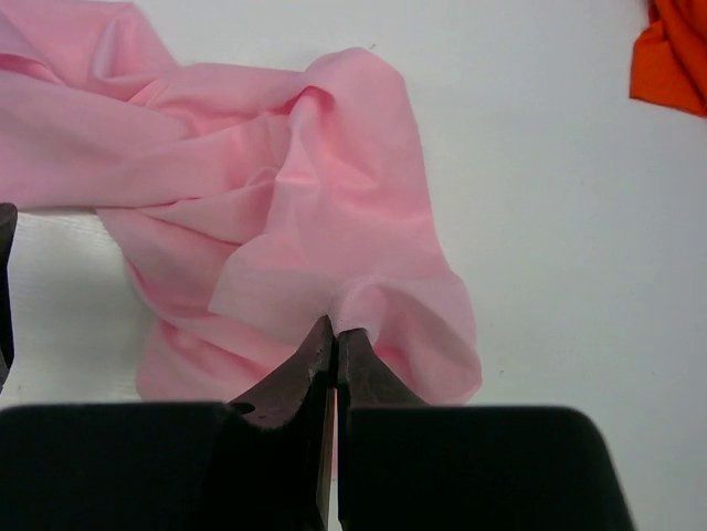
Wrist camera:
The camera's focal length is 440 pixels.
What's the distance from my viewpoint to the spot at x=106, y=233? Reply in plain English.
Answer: In this image, the depth of the spot at x=106, y=233 is roughly 32.0 centimeters.
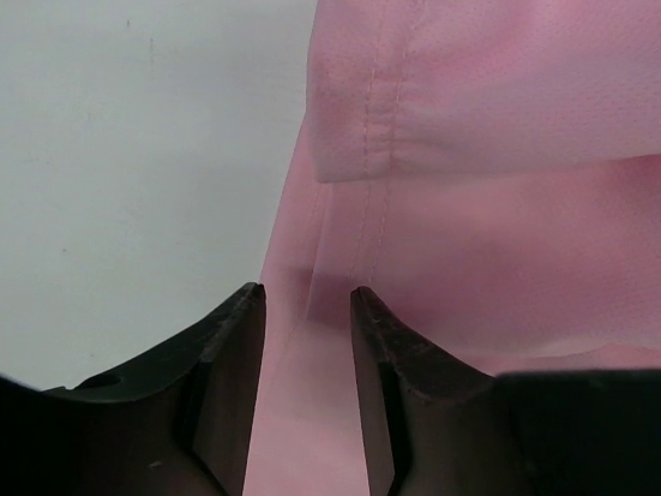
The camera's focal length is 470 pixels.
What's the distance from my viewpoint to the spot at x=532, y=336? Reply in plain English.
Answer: In this image, the depth of the spot at x=532, y=336 is roughly 12.9 centimeters.
